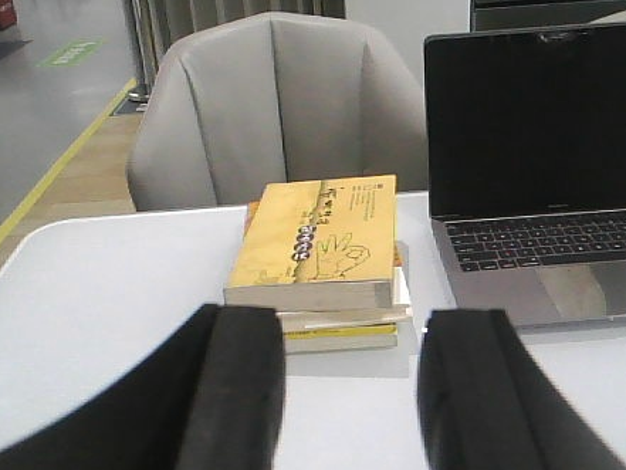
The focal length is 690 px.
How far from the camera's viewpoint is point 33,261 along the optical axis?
79.9 centimetres

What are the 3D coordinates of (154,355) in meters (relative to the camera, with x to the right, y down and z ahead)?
(-0.022, 0.017, 0.100)

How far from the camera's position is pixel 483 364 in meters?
0.098

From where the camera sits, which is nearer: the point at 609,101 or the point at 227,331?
the point at 227,331

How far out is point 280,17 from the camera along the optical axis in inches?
44.41

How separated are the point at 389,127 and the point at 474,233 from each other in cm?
36.2

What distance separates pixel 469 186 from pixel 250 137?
454 mm

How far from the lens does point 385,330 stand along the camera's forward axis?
0.605m

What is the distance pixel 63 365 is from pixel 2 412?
0.062m

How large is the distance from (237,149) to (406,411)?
2.184ft

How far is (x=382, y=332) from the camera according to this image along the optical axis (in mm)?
604

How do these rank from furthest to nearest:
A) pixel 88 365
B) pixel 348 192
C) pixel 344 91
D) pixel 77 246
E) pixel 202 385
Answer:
pixel 344 91
pixel 77 246
pixel 348 192
pixel 88 365
pixel 202 385

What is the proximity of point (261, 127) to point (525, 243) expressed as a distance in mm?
537

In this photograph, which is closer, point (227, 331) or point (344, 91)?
point (227, 331)

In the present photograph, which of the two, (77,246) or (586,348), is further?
(77,246)

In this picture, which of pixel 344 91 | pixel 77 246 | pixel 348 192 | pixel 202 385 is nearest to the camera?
pixel 202 385

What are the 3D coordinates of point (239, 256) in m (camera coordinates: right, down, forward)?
(-0.067, 0.019, 0.646)

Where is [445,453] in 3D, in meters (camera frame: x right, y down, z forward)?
(0.016, 0.027, 0.088)

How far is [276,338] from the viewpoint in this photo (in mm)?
109

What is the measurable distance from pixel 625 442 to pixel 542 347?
0.370 feet

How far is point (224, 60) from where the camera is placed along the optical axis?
42.90 inches

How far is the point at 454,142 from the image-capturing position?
0.759 metres

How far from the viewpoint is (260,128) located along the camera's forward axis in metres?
1.123
